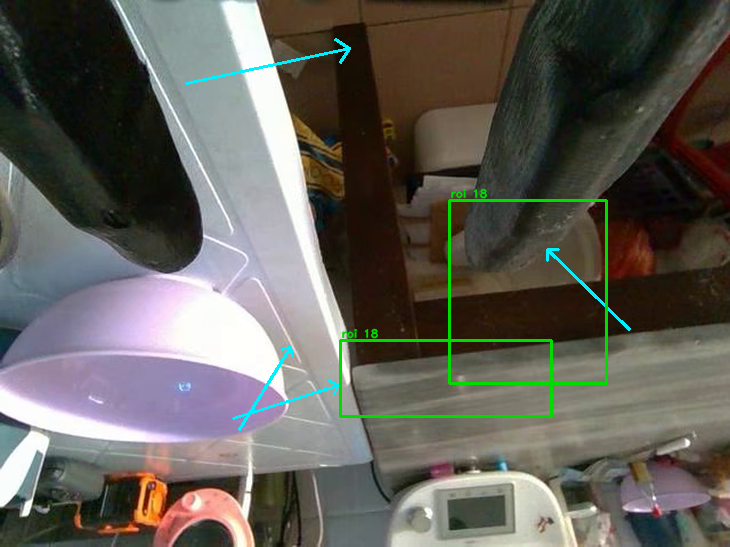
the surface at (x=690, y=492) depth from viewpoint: 75.4 cm
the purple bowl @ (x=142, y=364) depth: 27.7 cm
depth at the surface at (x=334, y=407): 45.7 cm
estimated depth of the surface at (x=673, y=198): 105.0 cm
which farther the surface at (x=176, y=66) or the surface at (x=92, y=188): The surface at (x=176, y=66)
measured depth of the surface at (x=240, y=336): 22.1 cm
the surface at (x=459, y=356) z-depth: 40.9 cm
